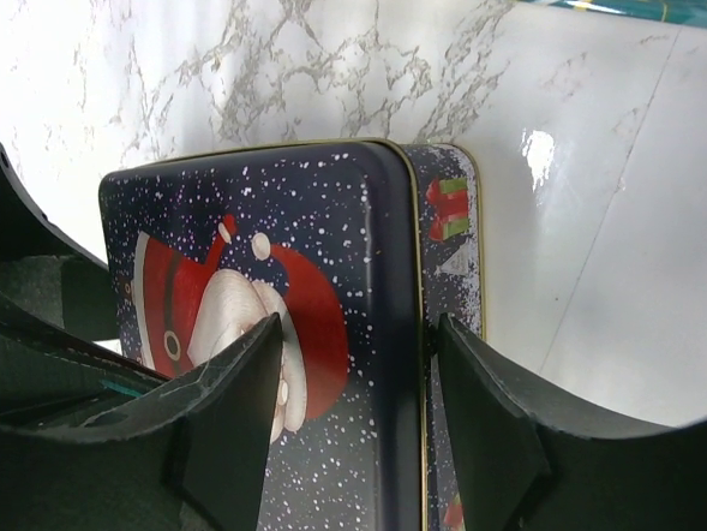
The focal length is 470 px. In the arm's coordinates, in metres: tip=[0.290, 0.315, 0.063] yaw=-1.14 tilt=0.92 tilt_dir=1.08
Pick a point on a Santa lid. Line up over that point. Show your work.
Santa lid: pixel (311, 298)
Spot straight below the gripper: (357, 328)
Gap right in the image ≈ -0.006 m
Gap up in the image ≈ 0.011 m
Image right, in the arm's axes = (cos(yaw), sin(yaw)) = (cos(-1.14), sin(-1.14)) = (0.418, -0.909)
Image up, in the arm's axes = (-sin(yaw), cos(yaw)) = (0.909, 0.418)
Move = gap right × image right + gap up × image up = -0.006 × (0.418, -0.909) + 0.011 × (0.909, 0.418) = (0.007, 0.010) m
New position = tip + move = (0.290, 0.315) + (0.007, 0.010) = (0.297, 0.325) m
Length of the move = √(0.007² + 0.010²) = 0.012 m
Lined up before the move (within 0.02 m)? 0.012 < 0.02, so yes
